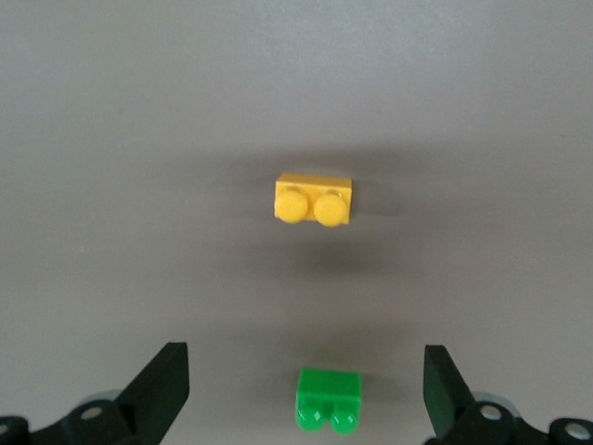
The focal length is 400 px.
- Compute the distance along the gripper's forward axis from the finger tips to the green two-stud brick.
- 211 millimetres
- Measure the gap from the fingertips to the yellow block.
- 177 millimetres
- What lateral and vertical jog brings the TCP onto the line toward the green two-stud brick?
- right: 5 millimetres, then down: 146 millimetres
